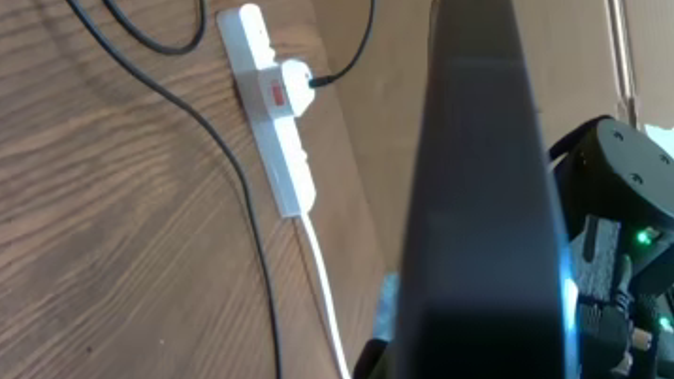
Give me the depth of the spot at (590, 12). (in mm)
838 millimeters
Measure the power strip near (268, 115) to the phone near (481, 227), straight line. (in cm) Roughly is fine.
54 centimeters
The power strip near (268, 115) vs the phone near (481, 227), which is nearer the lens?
The phone
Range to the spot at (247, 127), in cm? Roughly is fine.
59 centimeters
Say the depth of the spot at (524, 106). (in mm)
74 millimeters
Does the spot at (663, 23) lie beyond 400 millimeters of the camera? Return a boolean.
True
